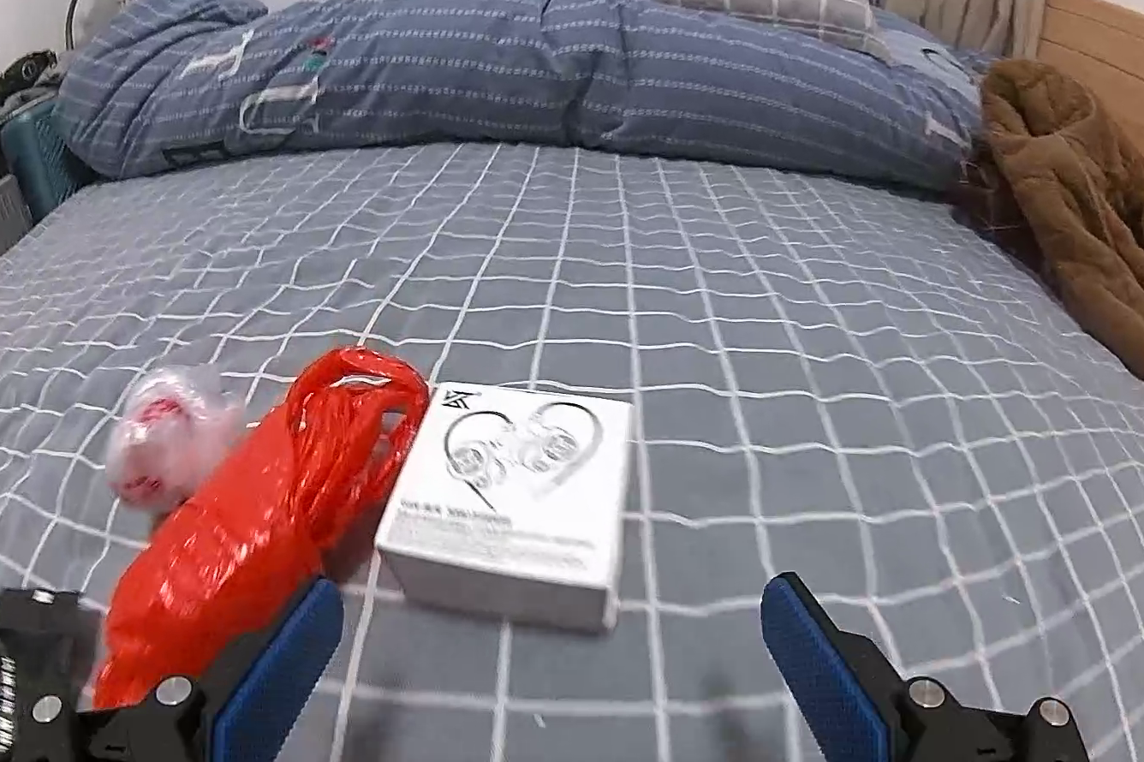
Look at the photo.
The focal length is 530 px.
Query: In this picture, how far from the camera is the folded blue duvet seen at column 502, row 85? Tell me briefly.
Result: Somewhere near 536 millimeters.
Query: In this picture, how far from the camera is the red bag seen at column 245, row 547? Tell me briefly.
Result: Somewhere near 131 millimeters.
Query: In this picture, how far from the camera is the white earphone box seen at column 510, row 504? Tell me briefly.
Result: Somewhere near 157 millimeters.
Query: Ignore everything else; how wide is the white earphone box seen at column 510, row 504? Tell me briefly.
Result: My estimate is 71 millimeters.
